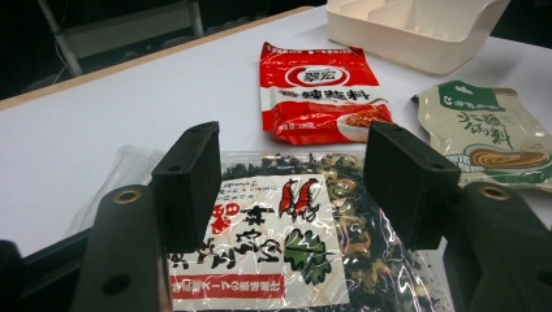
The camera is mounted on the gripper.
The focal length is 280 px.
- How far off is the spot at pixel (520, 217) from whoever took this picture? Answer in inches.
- It's roughly 2.5 in from the lens.
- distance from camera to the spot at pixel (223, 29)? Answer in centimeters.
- I'd estimate 250.0 cm.
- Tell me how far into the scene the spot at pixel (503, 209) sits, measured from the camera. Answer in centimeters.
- Approximately 6.5 cm.
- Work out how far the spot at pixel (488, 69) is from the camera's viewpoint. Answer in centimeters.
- The depth is 40.7 cm.
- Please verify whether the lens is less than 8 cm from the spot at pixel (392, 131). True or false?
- false
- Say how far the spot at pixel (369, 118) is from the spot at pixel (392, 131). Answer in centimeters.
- About 19.8 cm.
